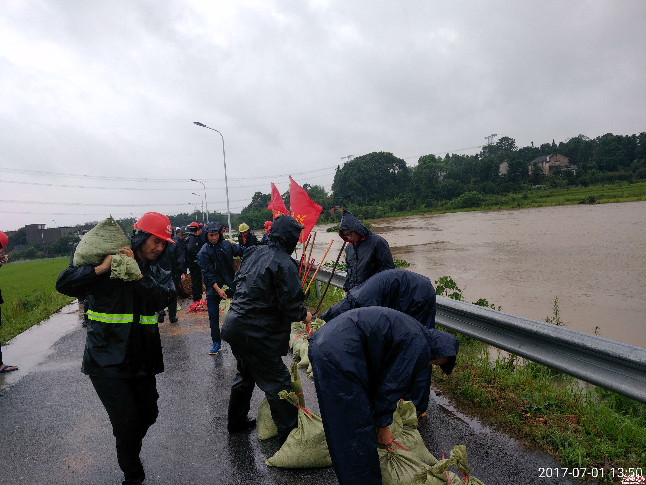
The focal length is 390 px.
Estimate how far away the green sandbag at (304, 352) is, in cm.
464.1
